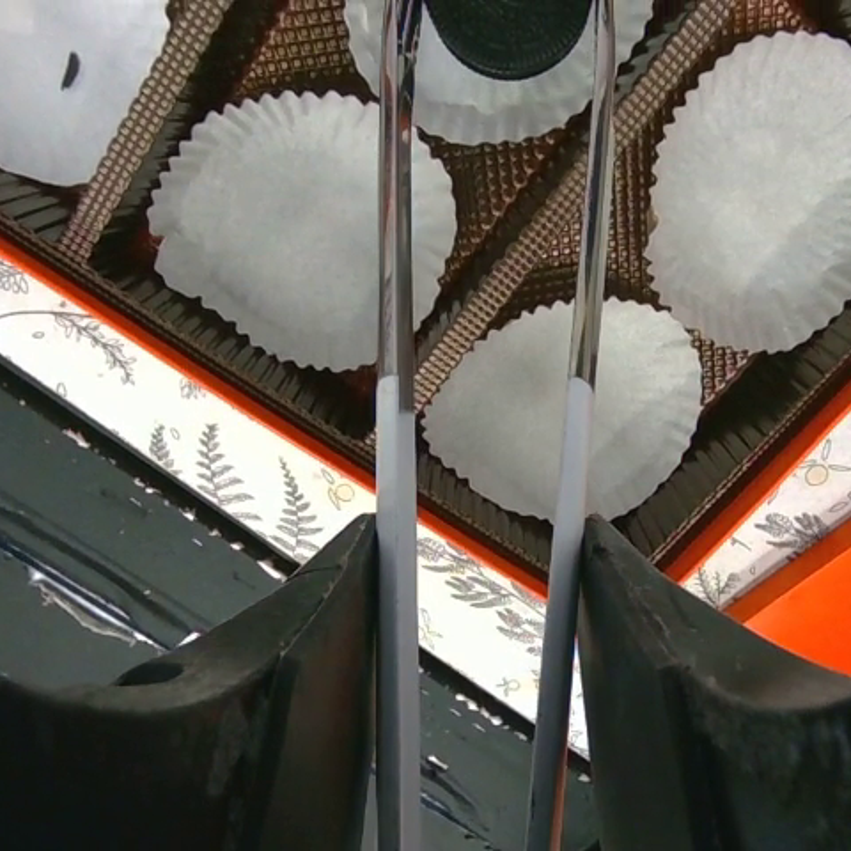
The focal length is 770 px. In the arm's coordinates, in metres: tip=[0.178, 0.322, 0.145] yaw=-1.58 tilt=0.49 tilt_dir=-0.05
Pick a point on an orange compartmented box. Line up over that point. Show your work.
Orange compartmented box: at (250, 48)
Going straight down, the gripper lands at: (477, 346)
Offset right in the picture ≈ -0.067 m
Offset up in the picture ≈ 0.094 m
Picture right, in the arm's axes = (cos(yaw), sin(yaw)) = (cos(-1.58), sin(-1.58)) = (-0.009, -1.000)
Picture up, in the arm's axes = (-sin(yaw), cos(yaw)) = (1.000, -0.009)
Move = offset right × picture right + offset up × picture up = -0.067 × (-0.009, -1.000) + 0.094 × (1.000, -0.009) = (0.095, 0.066) m
Target = tip + move = (0.178, 0.322) + (0.095, 0.066) = (0.273, 0.388) m
Distance to move = √(0.095² + 0.066²) = 0.116 m
Lined up to begin with (within 0.02 m)? 0.116 ≥ 0.02, so no
